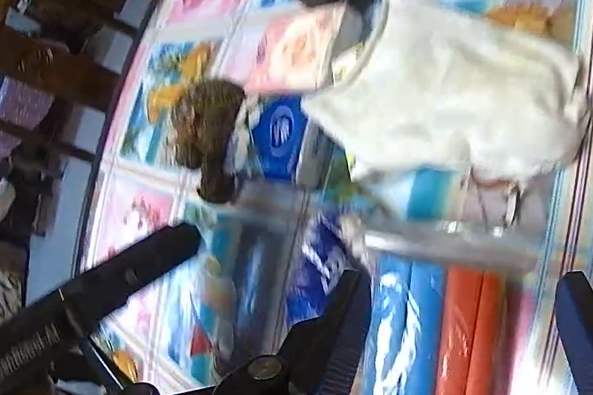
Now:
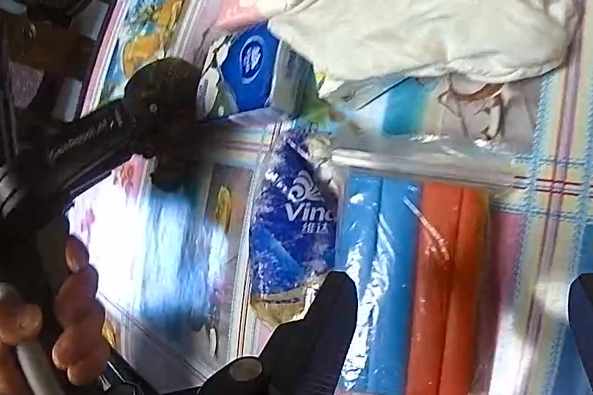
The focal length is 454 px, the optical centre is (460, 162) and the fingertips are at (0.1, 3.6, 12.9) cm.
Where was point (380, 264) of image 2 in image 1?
[408, 337]
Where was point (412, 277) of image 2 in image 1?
[436, 348]
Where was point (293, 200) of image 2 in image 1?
[328, 275]
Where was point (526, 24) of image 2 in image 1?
[543, 126]
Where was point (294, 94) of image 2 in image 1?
[319, 167]
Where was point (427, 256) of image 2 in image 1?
[450, 329]
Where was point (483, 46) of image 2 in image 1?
[503, 145]
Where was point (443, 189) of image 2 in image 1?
[465, 274]
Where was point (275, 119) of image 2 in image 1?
[302, 188]
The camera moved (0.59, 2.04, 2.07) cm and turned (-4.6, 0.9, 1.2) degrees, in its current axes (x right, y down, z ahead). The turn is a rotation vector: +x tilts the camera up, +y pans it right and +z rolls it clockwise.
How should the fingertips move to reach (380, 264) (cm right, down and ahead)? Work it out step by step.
Same point in image 1: (408, 337)
Lens distortion: too large to triangulate
Depth by eye ≈ 15.4 cm
Right of the camera ≈ -2.8 cm
Down from the camera ≈ 3.6 cm
From the fingertips = (right, down, depth) − fingertips = (-2.8, 3.6, 15.4) − (0.1, 3.6, 12.9) = (-2.9, 0.0, 2.5) cm
Between the fingers? no
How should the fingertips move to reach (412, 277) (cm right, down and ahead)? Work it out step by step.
Same point in image 1: (436, 348)
Lens distortion: too large to triangulate
Depth by eye ≈ 15.3 cm
Right of the camera = (x − centre x) × depth ÷ focal length = (412 − 460) × 15.3 ÷ 454 = -1.6 cm
Down from the camera = (y − centre y) × depth ÷ focal length = (277 − 162) × 15.3 ÷ 454 = 3.9 cm
From the fingertips = (right, down, depth) − fingertips = (-1.6, 3.9, 15.3) − (0.1, 3.6, 12.9) = (-1.7, 0.3, 2.4) cm
Between the fingers? no
